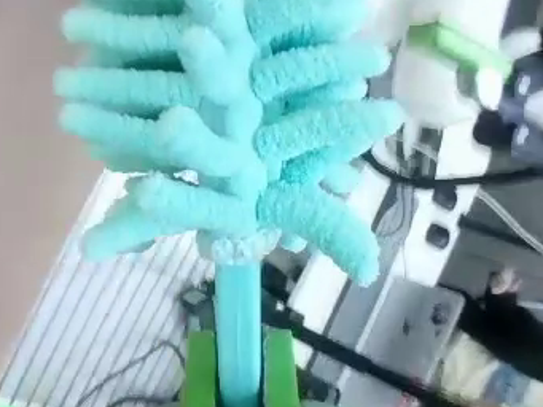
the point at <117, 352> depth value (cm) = 86
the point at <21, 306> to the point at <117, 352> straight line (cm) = 33
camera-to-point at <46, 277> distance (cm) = 57
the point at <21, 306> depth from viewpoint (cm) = 56
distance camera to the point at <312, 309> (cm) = 106
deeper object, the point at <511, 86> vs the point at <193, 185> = point at <511, 86>
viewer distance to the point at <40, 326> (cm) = 75
